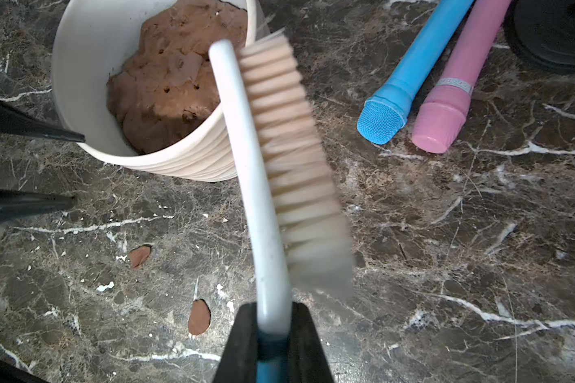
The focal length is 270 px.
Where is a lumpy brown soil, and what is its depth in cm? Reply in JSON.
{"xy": [163, 95], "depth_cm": 28.8}
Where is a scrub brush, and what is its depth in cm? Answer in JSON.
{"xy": [299, 233], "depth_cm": 8.4}
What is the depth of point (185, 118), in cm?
28.1
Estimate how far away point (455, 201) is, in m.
0.307
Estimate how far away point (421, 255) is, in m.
0.306
